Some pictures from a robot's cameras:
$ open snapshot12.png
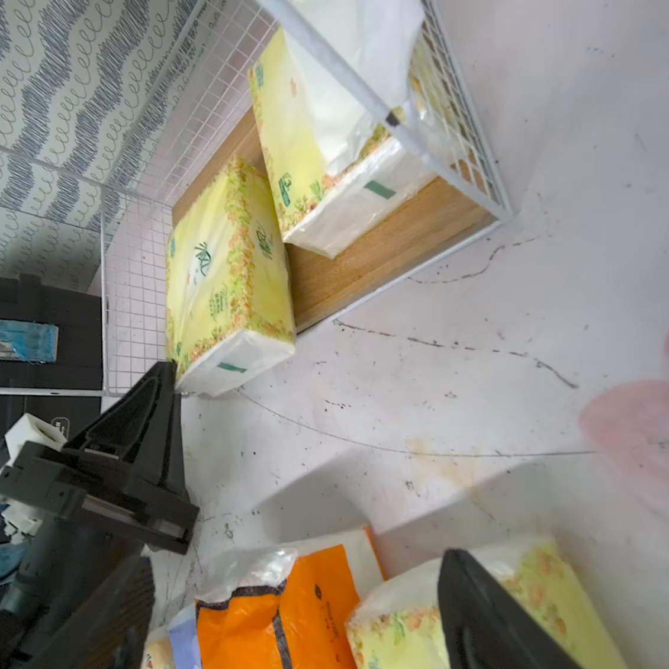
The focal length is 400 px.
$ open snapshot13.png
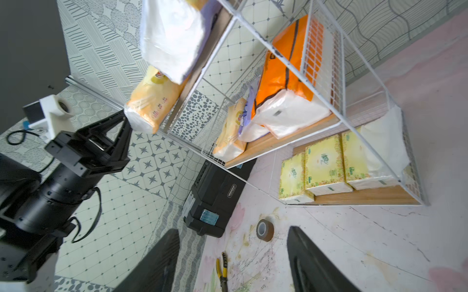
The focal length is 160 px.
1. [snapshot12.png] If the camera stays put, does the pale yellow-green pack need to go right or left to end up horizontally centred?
right
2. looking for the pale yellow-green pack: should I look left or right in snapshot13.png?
right
